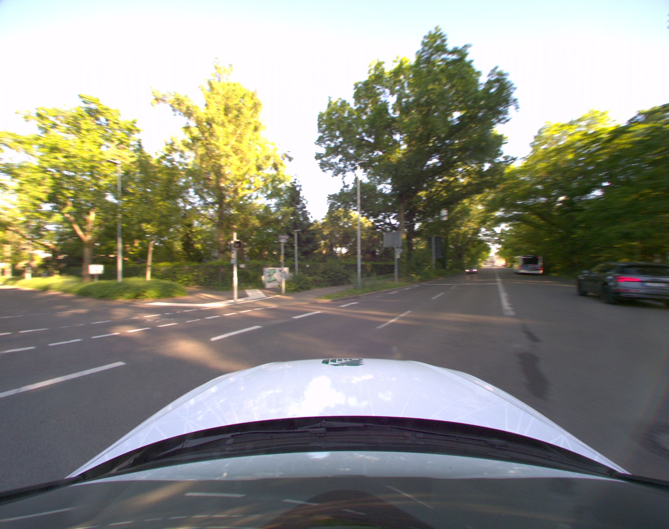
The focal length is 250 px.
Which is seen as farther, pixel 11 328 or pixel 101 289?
pixel 101 289

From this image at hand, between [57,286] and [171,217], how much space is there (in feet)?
52.5

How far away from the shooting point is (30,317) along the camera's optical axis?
30.2ft

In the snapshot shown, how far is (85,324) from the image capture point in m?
7.86

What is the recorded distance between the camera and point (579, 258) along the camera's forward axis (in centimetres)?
2748

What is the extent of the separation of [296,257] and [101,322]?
16388 millimetres

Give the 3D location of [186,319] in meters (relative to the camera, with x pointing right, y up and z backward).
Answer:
(-5.17, -1.89, -8.48)

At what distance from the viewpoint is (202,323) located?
25.0 feet

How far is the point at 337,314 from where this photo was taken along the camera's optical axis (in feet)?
28.5

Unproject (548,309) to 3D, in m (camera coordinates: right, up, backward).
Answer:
(7.05, -1.53, -8.45)

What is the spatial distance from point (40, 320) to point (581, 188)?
34836mm

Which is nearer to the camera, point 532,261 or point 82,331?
point 82,331

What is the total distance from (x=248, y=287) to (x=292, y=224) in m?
9.91

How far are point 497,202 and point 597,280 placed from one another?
26263 mm

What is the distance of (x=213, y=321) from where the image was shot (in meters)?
7.90

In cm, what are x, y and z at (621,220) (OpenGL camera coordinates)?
(2192, 327, -1942)

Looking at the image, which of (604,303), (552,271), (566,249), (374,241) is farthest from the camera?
(374,241)

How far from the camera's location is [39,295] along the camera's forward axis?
17217 mm

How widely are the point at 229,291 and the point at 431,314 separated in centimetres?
1395

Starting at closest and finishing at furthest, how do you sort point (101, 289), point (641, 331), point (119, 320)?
point (641, 331) < point (119, 320) < point (101, 289)

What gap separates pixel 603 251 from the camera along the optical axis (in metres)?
19.6

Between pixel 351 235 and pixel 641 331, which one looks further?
pixel 351 235

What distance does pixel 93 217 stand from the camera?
21.4 meters
